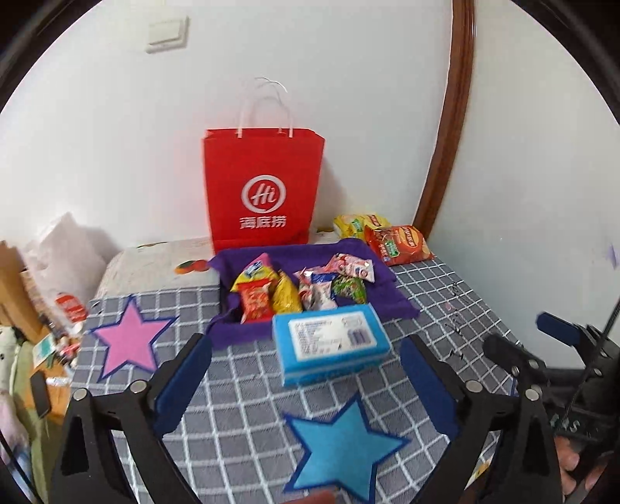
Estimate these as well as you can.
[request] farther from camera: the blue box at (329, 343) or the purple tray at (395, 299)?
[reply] purple tray
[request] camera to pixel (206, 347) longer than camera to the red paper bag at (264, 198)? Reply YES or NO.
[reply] NO.
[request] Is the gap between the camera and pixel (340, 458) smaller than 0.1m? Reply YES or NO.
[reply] NO.
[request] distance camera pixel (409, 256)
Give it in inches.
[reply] 22.1
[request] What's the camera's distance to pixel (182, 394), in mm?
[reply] 75
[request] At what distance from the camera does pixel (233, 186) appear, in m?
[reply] 0.417
